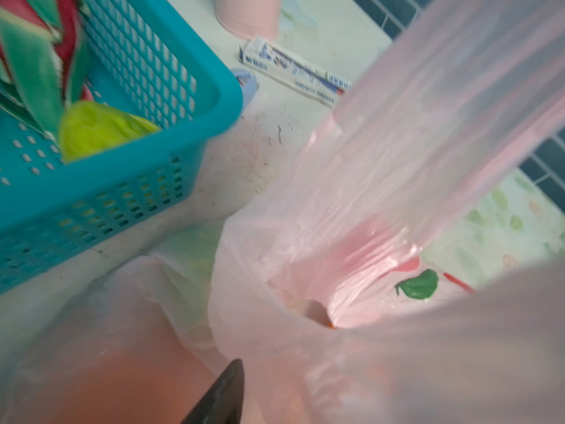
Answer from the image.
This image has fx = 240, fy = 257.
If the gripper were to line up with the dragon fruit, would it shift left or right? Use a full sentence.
The side of the gripper that the dragon fruit is on is the left.
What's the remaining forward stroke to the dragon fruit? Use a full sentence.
The forward distance from the fingertips along the gripper's axis to the dragon fruit is 14.8cm.
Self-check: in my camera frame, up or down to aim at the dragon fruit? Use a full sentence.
For the jaws to point directly at the dragon fruit, the camera frame direction is up.
